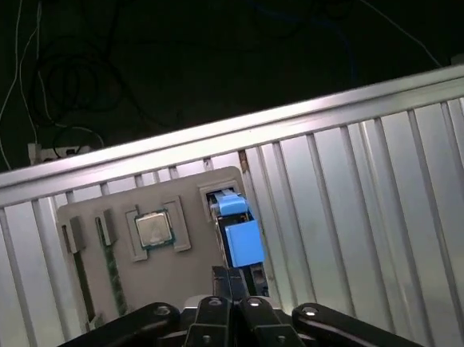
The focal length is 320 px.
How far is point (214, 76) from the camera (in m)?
1.19
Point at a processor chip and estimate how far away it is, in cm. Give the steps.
Location: (154, 227)
Edges: (150, 213), (158, 246)
Size in pixels = √((158 − 150)² + (246 − 213)²) = 34 px
Real size ≈ 3.6 cm
Distance = focal length × real size / size in pixels = 320 × 3.6 / 34 = 33.9 cm
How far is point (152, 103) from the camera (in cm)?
118.5
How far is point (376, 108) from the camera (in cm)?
35.6
